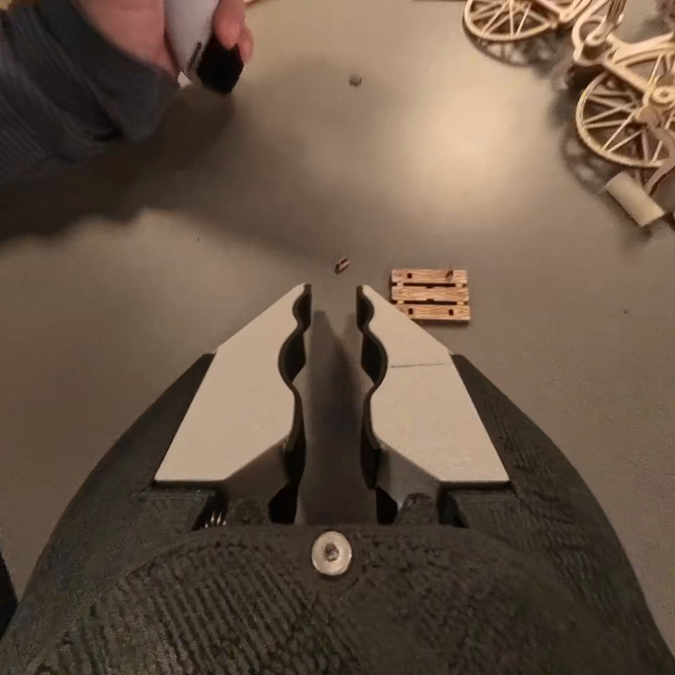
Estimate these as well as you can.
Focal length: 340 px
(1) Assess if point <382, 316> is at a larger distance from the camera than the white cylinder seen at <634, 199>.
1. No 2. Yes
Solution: 1.
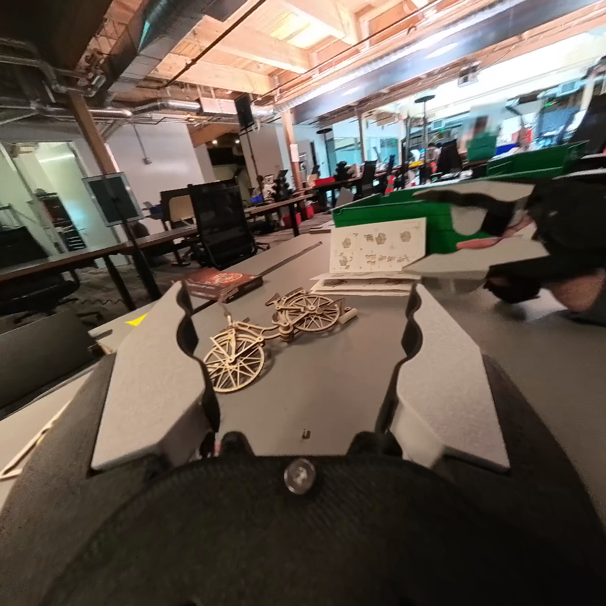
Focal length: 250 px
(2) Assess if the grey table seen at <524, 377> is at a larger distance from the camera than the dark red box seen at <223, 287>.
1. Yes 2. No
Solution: 2.
